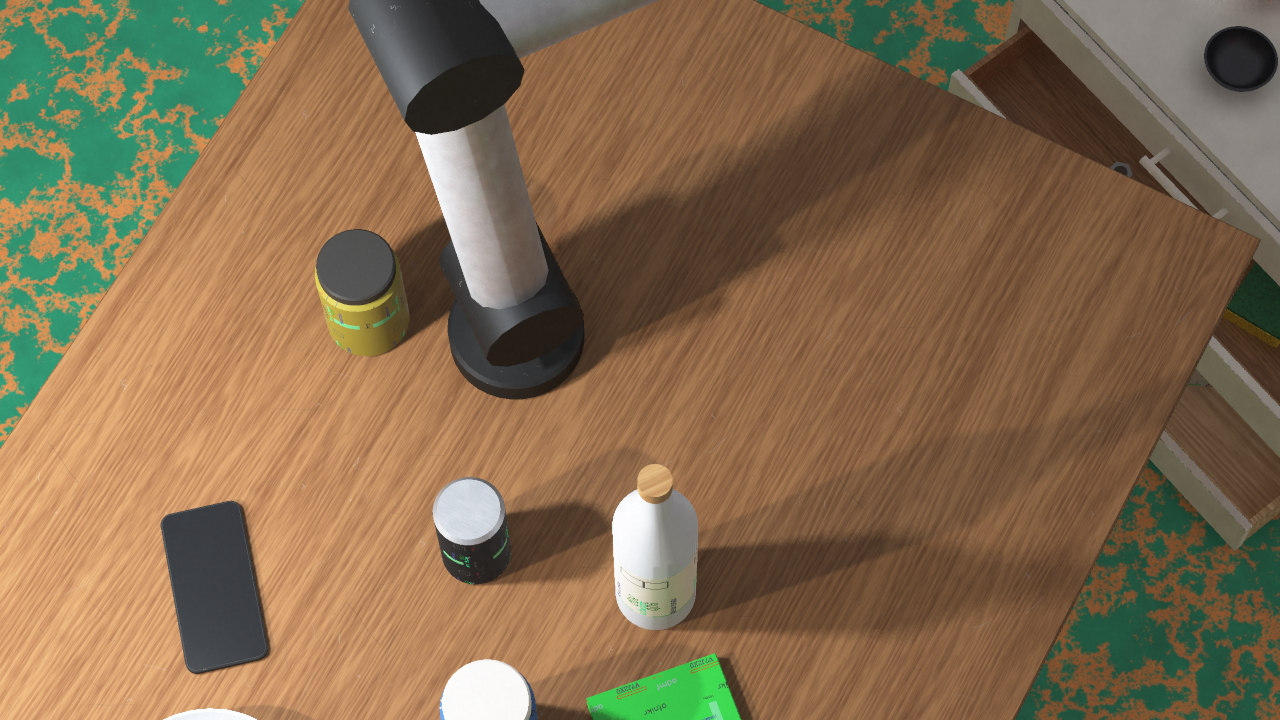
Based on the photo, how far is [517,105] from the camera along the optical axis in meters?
2.870

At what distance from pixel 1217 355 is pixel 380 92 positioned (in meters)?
1.024

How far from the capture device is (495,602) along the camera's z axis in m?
2.666

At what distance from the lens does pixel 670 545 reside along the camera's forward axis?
8.096 feet

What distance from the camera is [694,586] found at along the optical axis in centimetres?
261.5

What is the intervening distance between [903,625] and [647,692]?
250 millimetres

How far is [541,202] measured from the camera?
9.277 ft

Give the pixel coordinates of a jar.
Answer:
(362, 292)

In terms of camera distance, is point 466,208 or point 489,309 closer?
point 466,208

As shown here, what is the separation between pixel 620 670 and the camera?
2.639 m

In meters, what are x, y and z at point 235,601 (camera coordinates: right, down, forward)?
(-0.380, 0.227, 2.659)

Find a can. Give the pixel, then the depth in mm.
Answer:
[472, 530], 2564 mm

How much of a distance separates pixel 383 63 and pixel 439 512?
548 mm

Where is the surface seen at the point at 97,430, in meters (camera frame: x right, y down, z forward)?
(-0.525, 0.068, 2.736)

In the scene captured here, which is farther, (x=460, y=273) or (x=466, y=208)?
(x=460, y=273)

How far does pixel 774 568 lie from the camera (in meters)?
2.677

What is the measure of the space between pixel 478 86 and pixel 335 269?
20.78 inches

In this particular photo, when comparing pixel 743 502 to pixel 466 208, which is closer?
pixel 466 208

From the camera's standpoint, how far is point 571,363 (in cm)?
273.1
